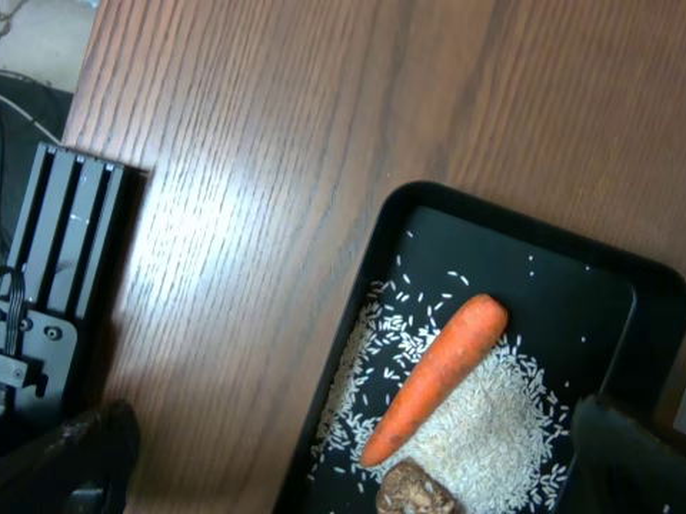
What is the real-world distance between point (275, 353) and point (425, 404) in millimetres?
103

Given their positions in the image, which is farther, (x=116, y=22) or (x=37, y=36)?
(x=37, y=36)

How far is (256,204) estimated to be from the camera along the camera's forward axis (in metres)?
0.308

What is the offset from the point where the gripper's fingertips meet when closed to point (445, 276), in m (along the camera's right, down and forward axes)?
(0.065, -0.021, 0.204)

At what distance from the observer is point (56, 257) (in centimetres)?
28.9

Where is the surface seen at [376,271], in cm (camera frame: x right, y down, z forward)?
(2.2, 1.0, 30.0)

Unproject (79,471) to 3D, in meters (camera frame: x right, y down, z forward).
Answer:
(-0.043, 0.036, 0.077)

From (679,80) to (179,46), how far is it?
32.2 cm

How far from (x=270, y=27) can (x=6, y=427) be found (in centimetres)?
29.8

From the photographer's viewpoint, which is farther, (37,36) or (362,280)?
(37,36)

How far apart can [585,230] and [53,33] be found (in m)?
1.241

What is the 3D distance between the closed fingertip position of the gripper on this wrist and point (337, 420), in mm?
227

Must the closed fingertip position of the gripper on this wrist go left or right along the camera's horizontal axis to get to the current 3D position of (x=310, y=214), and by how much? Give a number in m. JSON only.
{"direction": "left", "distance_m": 0.023}

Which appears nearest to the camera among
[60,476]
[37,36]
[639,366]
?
[60,476]

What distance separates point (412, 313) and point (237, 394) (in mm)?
130

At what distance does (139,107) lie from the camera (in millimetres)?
308

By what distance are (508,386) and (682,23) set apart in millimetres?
255

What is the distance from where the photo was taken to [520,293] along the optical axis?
0.296 meters

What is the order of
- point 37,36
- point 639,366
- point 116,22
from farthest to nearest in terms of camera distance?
point 37,36, point 116,22, point 639,366

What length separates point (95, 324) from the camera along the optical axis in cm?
31.1

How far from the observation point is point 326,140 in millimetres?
302

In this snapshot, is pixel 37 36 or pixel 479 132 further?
pixel 37 36

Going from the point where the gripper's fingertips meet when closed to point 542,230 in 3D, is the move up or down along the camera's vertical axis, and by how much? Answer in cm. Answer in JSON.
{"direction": "up", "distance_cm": 5.0}

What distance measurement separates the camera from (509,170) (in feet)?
0.967

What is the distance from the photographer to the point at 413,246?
0.984 feet

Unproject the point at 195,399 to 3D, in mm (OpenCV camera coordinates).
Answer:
(-100, 97, 317)

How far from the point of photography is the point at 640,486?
0.075 meters
